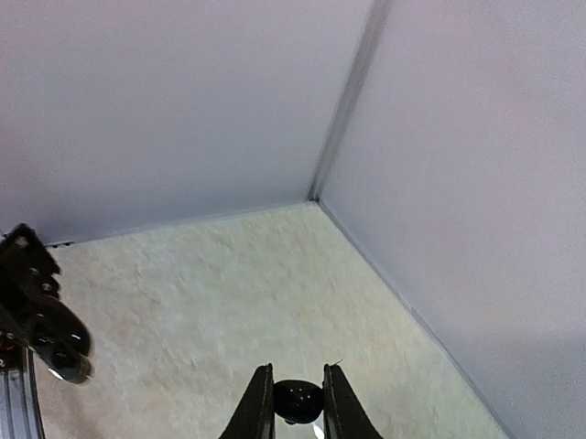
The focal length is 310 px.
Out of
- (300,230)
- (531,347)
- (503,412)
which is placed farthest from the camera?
(300,230)

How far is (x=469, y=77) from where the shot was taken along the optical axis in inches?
17.92

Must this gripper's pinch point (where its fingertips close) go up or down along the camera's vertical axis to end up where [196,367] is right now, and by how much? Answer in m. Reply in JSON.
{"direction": "down", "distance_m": 0.176}

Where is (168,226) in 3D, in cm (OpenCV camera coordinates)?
(-27.1, 1.7, 63.3)

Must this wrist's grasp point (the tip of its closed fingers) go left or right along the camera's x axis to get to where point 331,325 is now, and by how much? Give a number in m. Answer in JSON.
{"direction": "right", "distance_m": 0.068}

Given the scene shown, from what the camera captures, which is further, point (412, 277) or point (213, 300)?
point (412, 277)

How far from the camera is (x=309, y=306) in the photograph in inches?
22.63

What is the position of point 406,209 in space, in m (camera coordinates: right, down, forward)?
(0.234, -0.018, 0.627)

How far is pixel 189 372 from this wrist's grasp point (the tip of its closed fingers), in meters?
0.40

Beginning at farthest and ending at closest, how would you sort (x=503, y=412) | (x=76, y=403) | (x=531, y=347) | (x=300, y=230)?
(x=300, y=230), (x=503, y=412), (x=531, y=347), (x=76, y=403)

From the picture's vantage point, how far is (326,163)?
2.669 feet

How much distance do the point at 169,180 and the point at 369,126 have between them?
18.00 inches

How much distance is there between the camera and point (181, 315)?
1.599 feet

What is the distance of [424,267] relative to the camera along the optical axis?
1.974 ft

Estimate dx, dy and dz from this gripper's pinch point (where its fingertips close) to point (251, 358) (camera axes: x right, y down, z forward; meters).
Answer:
(-0.070, 0.172, 0.372)

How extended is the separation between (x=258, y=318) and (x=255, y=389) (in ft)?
1.55

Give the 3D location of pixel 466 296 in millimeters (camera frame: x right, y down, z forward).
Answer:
(327, 149, 520)

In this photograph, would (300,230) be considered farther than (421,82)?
Yes

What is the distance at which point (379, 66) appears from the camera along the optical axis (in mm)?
622

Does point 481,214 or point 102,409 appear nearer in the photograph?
point 102,409

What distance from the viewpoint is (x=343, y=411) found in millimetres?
66

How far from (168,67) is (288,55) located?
0.786 feet

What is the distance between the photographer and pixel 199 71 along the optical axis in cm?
50.4

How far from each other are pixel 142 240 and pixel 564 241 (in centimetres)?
75.8

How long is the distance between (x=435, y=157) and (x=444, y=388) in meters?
0.45

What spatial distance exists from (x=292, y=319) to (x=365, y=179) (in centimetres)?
36.5

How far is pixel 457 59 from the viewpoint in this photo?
46.6 centimetres
